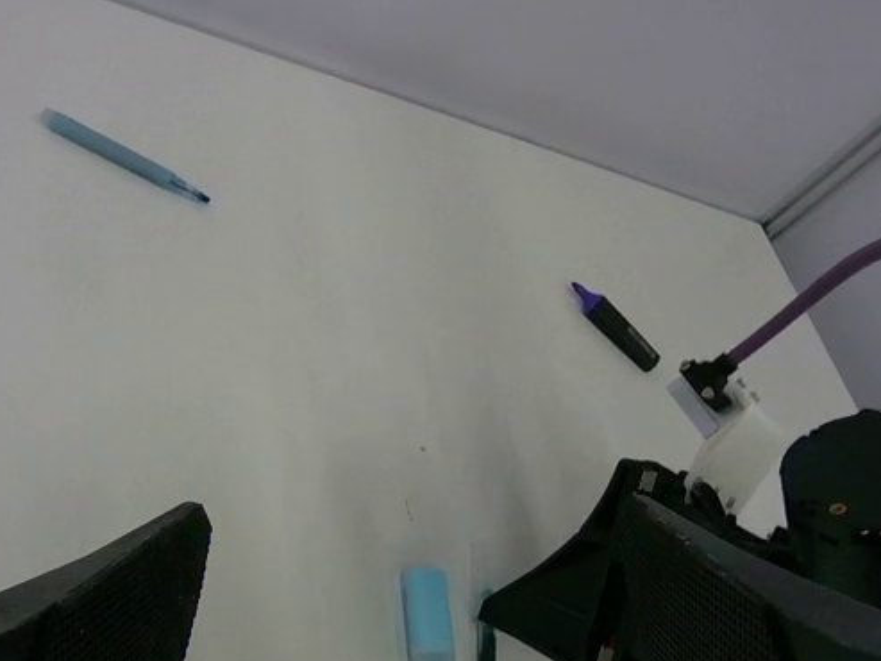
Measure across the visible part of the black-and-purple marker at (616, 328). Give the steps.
Real span ≈ 9.9 cm
Opposite edges: (571, 282), (654, 366)
Span in the image = sqrt((654 - 571)^2 + (366 - 282)^2) = 118 px
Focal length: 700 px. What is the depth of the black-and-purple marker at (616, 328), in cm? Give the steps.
Distance from the camera = focal length * real span / span in the image = 700 * 9.9 / 118 = 58.7 cm
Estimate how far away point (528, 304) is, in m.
0.562
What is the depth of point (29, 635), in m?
0.083
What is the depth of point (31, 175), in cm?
40.3
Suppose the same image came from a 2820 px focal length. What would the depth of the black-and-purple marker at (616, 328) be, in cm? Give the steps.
Distance from the camera = focal length * real span / span in the image = 2820 * 9.9 / 118 = 236.6 cm
